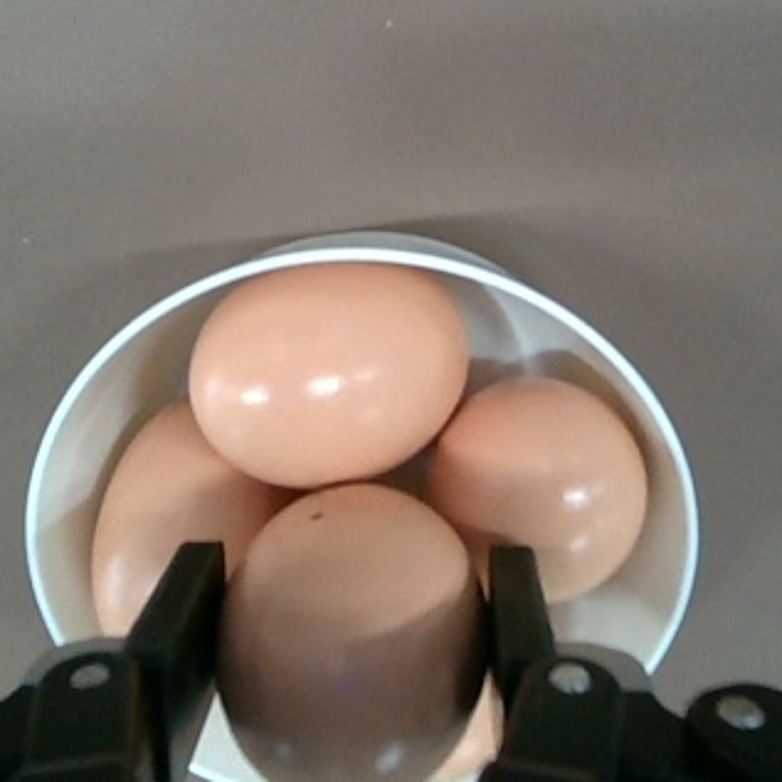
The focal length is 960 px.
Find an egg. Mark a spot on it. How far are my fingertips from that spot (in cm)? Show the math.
Where the fingertips would meet: pixel (360, 598), depth ≈ 16.4 cm
Egg: pixel (326, 371), depth ≈ 16.2 cm
Forward = object depth - fingertip depth = 16.2 - 16.4 = -0.2 cm
Right of the fingertips ≈ -0.5 cm
Down from the fingertips ≈ -3.9 cm
Total distance = sqrt(forward^2 + right^2 + down^2) = sqrt((-0.2)^2 + (-0.5)^2 + (-3.9)^2) = 3.9 cm
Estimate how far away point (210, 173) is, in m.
0.19
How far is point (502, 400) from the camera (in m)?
0.18
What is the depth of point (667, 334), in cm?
20.8
